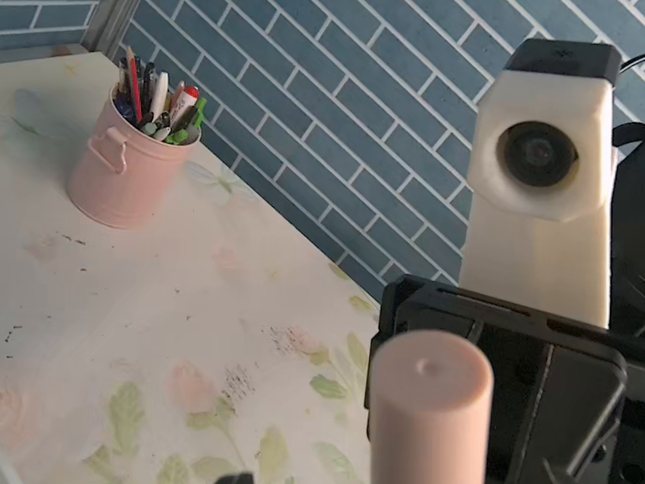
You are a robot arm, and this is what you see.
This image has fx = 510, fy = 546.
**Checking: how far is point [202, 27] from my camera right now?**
0.75 m

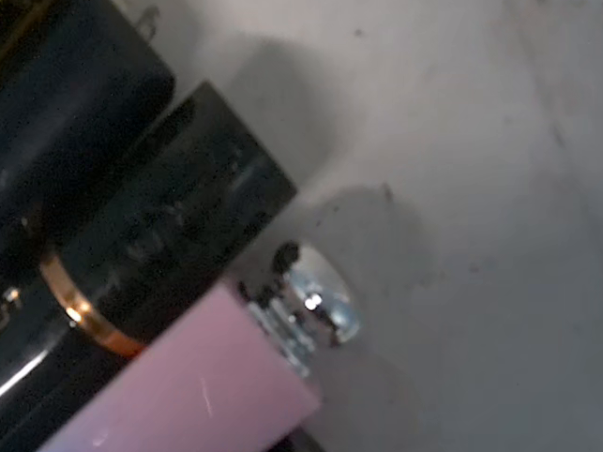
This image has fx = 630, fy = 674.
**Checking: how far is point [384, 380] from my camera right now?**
0.10 m

